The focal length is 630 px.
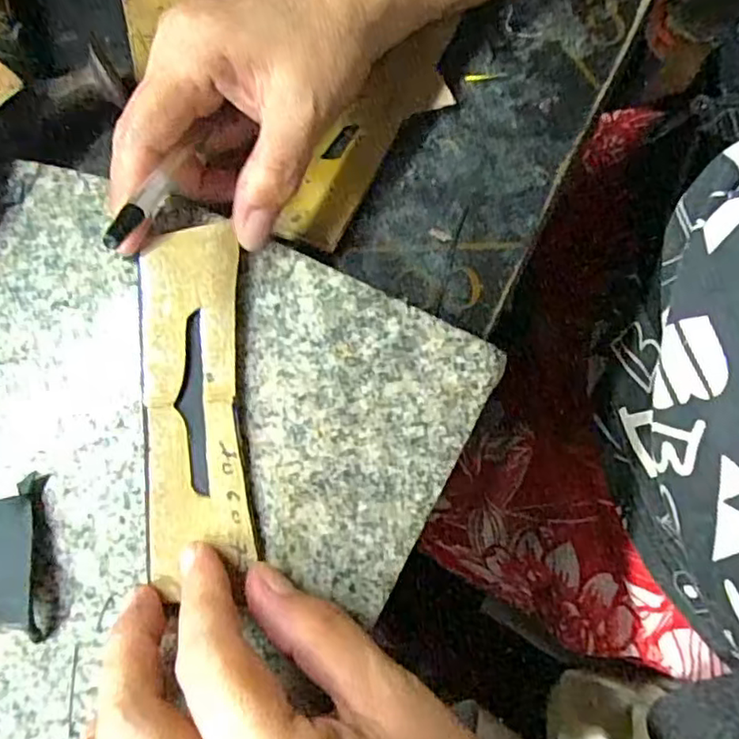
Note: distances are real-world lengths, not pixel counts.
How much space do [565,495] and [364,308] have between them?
209 mm

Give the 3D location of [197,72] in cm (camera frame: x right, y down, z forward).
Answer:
(-5.9, -10.3, 21.0)

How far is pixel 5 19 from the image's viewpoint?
0.875ft

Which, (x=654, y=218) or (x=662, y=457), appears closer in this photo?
(x=662, y=457)

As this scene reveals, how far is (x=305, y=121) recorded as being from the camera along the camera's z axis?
223 millimetres

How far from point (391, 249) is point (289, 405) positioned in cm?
8.0

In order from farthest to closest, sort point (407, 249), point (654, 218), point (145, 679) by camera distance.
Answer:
point (654, 218), point (407, 249), point (145, 679)

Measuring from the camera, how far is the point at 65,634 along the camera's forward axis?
20.9 centimetres

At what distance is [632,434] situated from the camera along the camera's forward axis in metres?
0.341

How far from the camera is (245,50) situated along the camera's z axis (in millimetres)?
212

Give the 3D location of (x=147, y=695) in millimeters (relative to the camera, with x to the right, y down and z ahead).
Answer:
(-59, 86, 171)

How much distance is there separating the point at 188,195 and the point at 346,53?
83 mm

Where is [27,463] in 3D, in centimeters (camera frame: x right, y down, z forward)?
(-12.3, 3.4, 22.3)

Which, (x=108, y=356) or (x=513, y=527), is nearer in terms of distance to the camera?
(x=108, y=356)

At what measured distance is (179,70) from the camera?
20.8 cm

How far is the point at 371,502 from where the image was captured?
0.218 m

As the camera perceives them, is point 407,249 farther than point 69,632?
Yes

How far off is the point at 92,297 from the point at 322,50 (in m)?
0.127

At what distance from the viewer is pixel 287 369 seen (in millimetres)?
231

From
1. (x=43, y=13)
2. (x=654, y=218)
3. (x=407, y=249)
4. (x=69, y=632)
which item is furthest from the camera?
(x=654, y=218)

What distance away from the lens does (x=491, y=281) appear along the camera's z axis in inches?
10.08

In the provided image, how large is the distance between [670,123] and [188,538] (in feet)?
1.129

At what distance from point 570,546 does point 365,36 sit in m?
0.294
